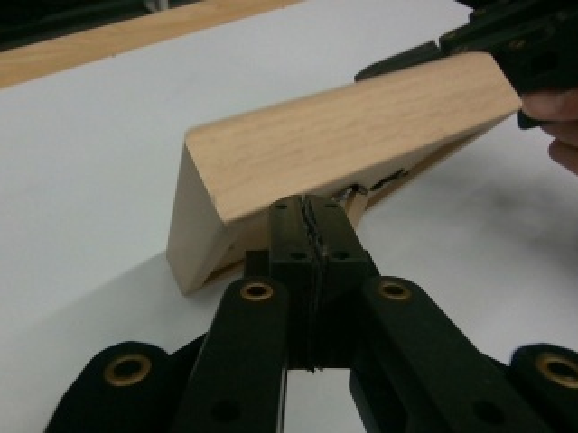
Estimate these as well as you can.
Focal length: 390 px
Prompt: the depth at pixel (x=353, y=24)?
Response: Somewhere near 43.5 centimetres.

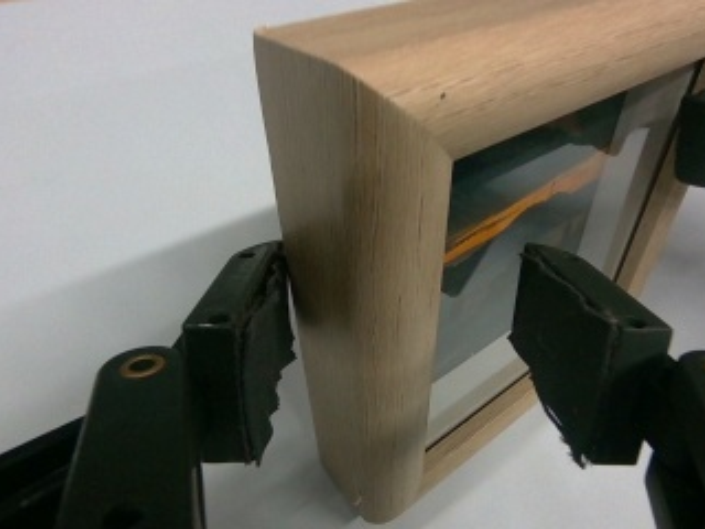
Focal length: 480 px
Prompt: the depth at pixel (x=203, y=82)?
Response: Somewhere near 22.7 centimetres.

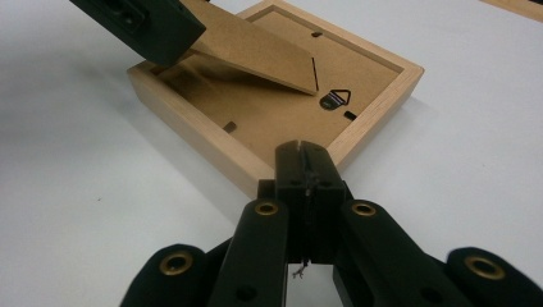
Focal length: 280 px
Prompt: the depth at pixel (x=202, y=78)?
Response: Somewhere near 15.5 centimetres.

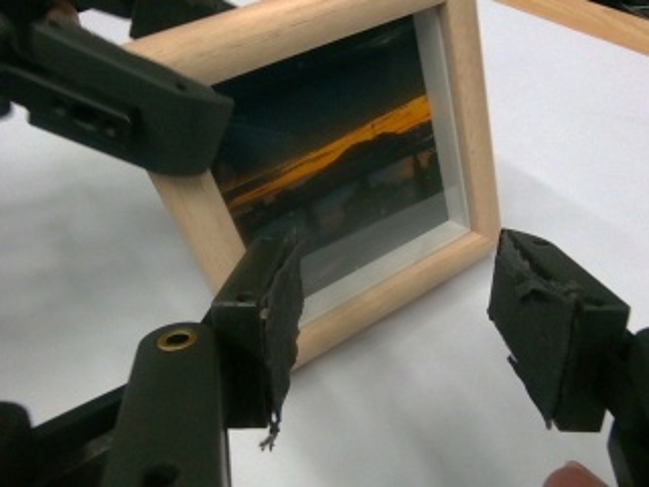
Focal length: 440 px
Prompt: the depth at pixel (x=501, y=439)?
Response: Somewhere near 15.5 centimetres.

